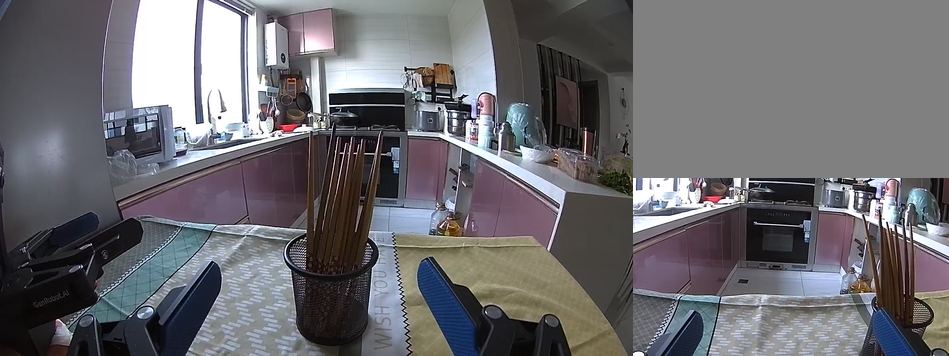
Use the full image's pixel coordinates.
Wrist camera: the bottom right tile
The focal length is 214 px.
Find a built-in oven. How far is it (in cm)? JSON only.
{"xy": [781, 241], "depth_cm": 253.6}
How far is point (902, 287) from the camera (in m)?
0.277
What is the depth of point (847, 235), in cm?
245.1
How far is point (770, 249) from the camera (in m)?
2.570
